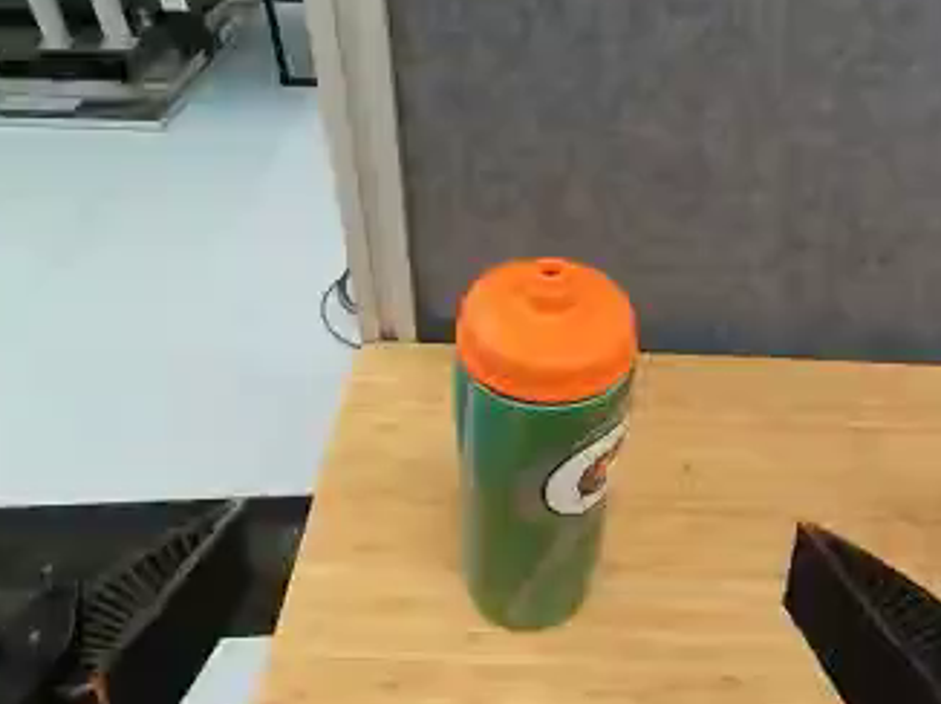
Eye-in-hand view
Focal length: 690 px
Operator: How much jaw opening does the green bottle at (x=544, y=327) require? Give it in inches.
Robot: 2.6 in
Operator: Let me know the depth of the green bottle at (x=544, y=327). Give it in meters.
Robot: 0.251 m
